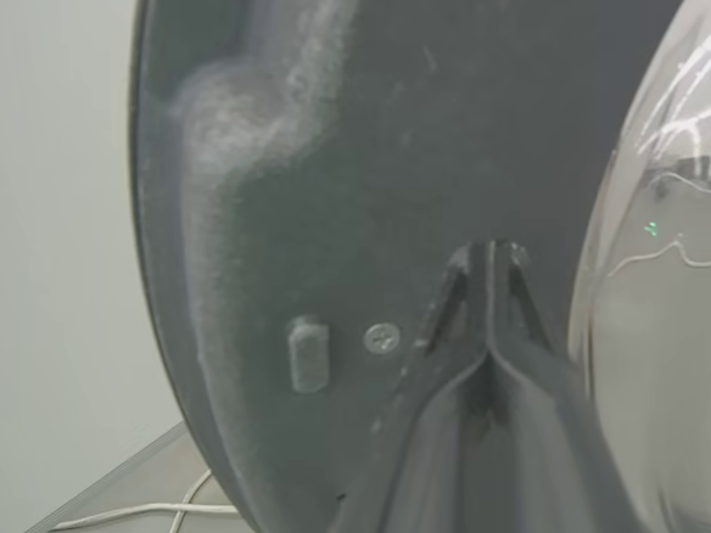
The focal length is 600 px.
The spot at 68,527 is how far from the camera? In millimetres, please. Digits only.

832

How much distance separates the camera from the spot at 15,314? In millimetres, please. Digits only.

684

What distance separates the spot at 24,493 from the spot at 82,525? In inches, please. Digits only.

4.0

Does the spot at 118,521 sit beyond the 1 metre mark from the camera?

no

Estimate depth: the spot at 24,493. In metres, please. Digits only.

0.761

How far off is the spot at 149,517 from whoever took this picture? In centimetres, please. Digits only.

81.3

